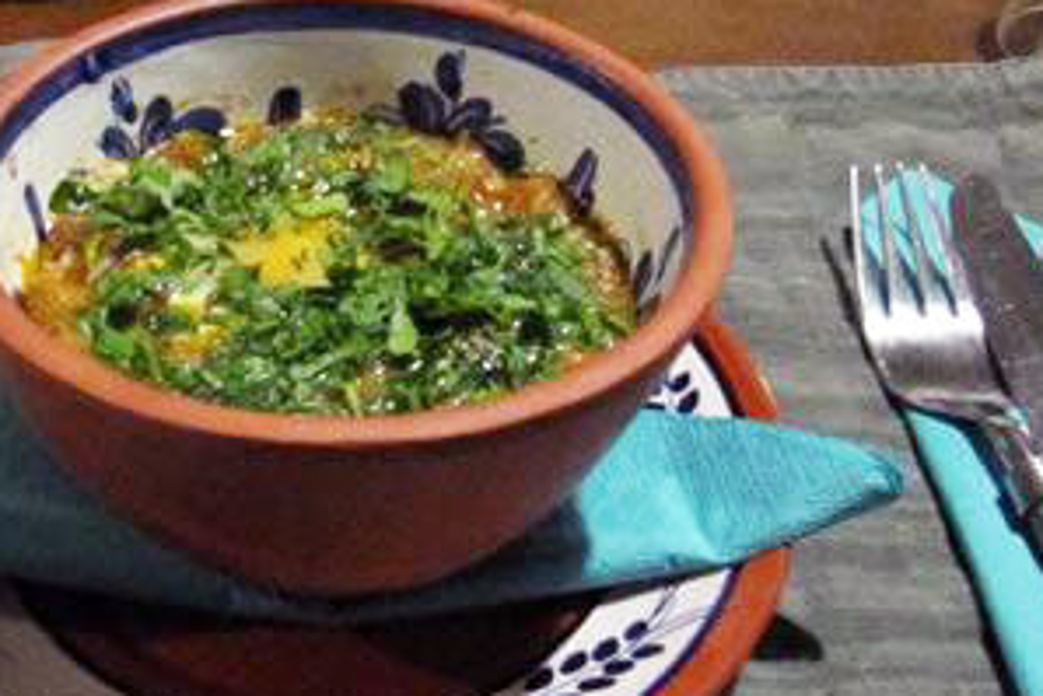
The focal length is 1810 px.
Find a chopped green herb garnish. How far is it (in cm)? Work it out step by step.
Location: (327, 271)
Edge pixels: (33, 264), (628, 285)
Apparent size = √((628 − 33)² + (285 − 264)²) = 595 px
Actual size ≈ 11.0 cm
Distance from the camera = focal length × actual size ÷ apparent size = 1810 × 11.0 ÷ 595 = 33.5 cm
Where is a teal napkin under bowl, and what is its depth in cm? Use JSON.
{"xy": [64, 540], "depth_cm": 31.0}
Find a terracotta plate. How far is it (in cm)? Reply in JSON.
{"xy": [302, 687], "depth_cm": 30.4}
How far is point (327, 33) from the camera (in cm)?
36.2
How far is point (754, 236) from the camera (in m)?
0.44
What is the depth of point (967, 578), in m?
0.35
